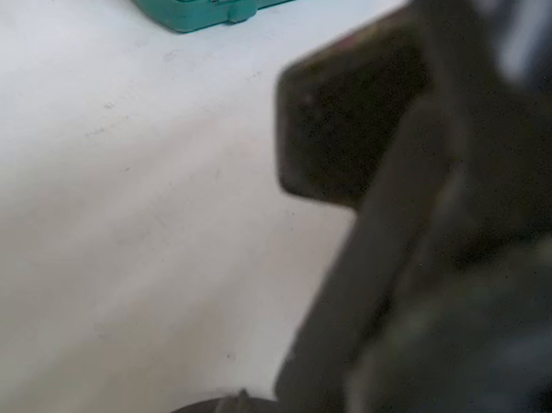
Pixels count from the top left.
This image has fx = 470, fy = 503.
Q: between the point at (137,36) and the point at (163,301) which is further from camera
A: point at (137,36)
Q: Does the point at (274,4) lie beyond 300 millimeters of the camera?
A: Yes
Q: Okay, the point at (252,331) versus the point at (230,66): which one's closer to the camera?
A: point at (252,331)
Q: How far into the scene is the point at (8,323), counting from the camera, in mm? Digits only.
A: 191
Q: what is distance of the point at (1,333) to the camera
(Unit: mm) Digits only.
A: 188
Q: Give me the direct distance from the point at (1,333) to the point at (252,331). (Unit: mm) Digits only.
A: 94
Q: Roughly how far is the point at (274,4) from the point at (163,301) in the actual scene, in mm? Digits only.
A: 256
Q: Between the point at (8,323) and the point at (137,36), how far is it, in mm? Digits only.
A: 195
